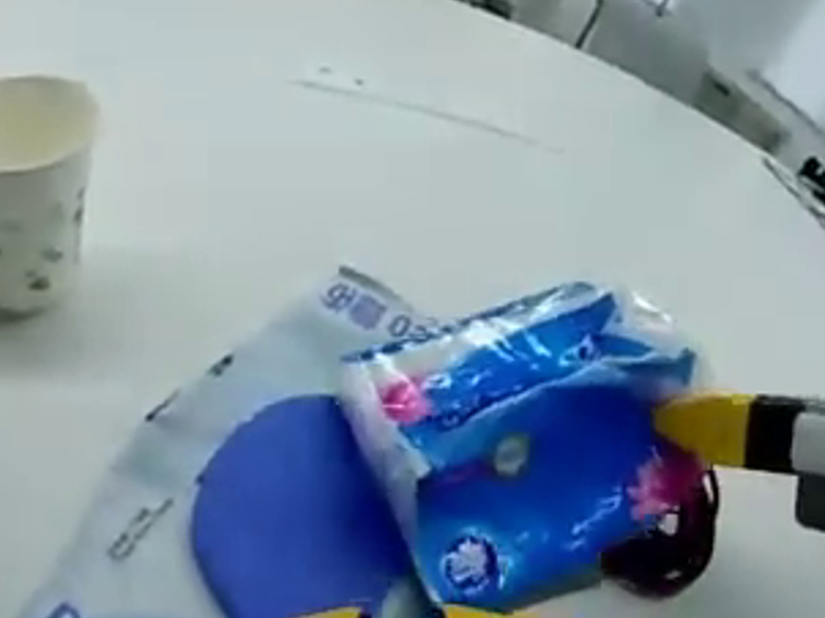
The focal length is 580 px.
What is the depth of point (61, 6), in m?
0.413
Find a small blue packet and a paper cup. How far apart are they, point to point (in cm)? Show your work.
Small blue packet: at (520, 458), depth ~ 20.8 cm
Paper cup: at (15, 140), depth ~ 18.6 cm
Gap across the image ~ 23.7 cm
Depth gap = 20.8 - 18.6 = 2.2 cm
Total distance = sqrt(gap across the image**2 + depth gap**2) = sqrt(23.7**2 + 2.2**2) = 23.8 cm
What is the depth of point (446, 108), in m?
0.513
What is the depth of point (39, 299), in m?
0.204
